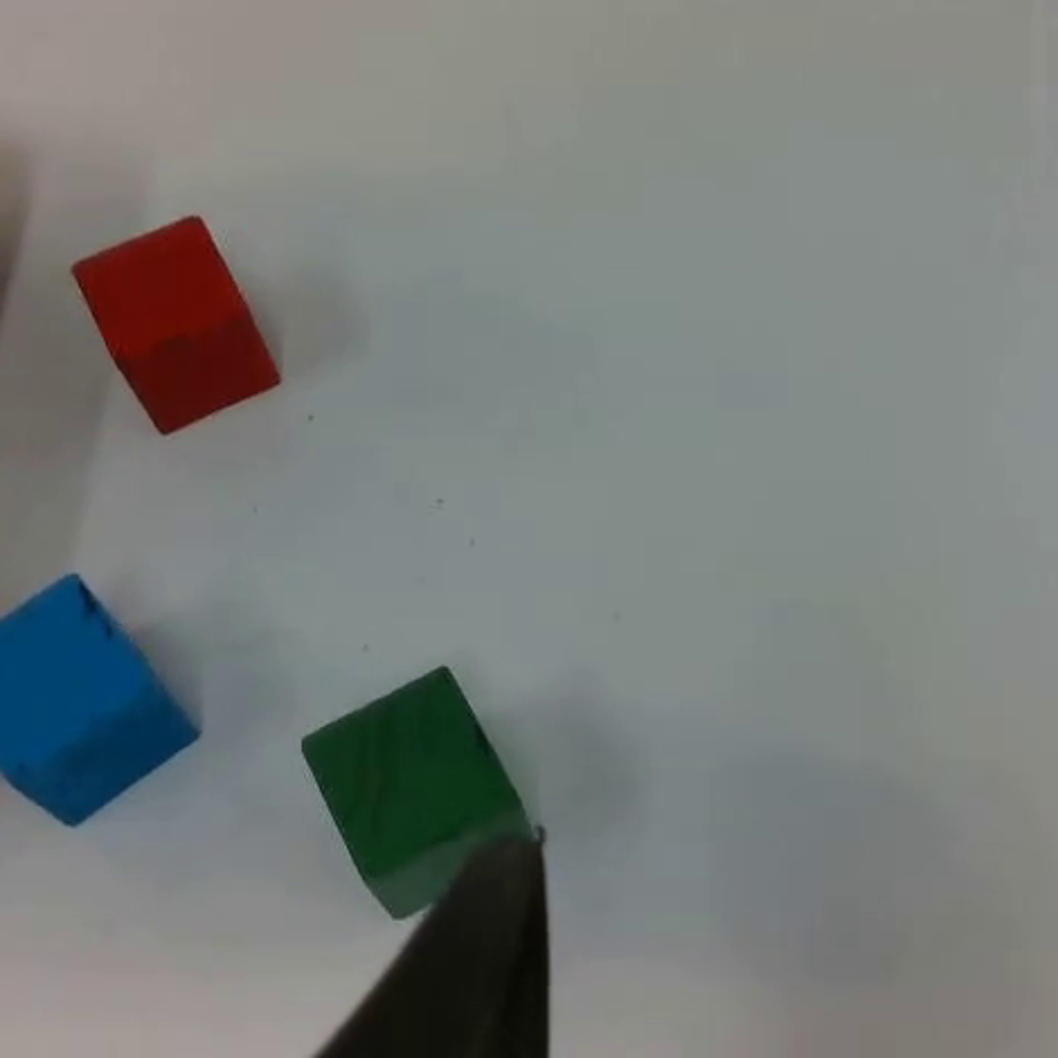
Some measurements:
After a quarter turn clockwise of the image, which of the green cube seen at (415, 786) or the red cube seen at (165, 302) lies closer to the left edge?
=> the green cube
If the blue cube seen at (70, 710) and the green cube seen at (415, 786) swapped places, which way would the green cube seen at (415, 786) have to move across the image, left or right?
=> left
Would panning the wrist camera slightly left bring the red cube seen at (165, 302) nearer the image centre?
=> yes
Looking through the camera, which side of the red cube seen at (165, 302) does the green cube seen at (415, 786) sit on, left or right?
=> right
